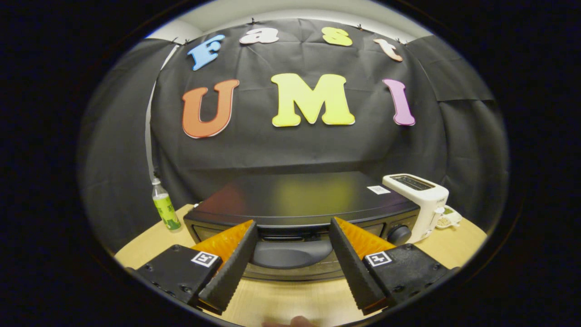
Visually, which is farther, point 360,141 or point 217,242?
point 360,141

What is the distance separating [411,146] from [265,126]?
2.303 ft

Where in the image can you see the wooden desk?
(281, 299)

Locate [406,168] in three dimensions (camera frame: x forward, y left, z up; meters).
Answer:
(0.569, -0.557, -0.018)

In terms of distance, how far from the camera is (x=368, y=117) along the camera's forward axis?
53.5 cm

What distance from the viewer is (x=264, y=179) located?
1.082 ft

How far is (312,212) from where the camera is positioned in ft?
0.55

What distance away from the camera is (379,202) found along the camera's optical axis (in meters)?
0.17

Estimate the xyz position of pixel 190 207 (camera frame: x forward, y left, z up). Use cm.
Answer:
(48.5, 45.1, -20.9)

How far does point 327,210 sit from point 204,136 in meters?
0.59

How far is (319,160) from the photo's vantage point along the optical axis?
1.793 feet

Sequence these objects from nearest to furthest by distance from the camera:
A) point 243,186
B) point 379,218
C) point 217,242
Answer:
point 217,242 → point 379,218 → point 243,186

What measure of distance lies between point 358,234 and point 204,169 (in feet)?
2.04

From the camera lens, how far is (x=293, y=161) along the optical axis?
0.55 metres

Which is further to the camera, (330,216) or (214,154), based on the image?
(214,154)

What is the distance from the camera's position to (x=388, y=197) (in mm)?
185

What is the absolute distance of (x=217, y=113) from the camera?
0.52m

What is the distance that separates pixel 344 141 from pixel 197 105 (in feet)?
2.23
